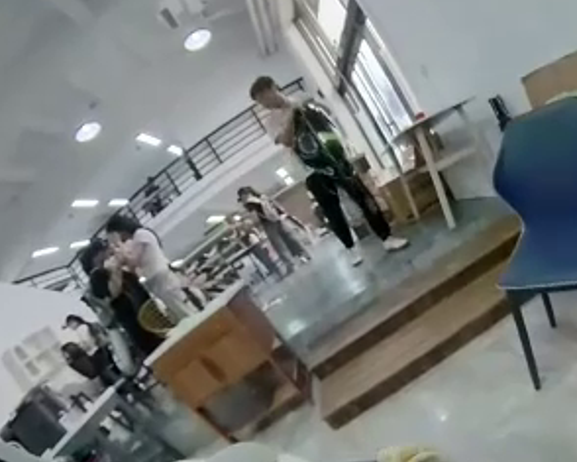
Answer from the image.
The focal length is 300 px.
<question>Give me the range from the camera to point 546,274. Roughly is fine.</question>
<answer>That's 2 feet.</answer>
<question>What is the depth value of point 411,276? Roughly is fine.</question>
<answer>Roughly 6 feet from the viewpoint.</answer>
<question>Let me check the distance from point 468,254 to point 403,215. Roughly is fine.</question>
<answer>approx 4 feet</answer>
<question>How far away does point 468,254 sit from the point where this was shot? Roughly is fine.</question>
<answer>Roughly 5 feet from the viewpoint.</answer>
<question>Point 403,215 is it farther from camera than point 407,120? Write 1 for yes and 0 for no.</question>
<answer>0</answer>
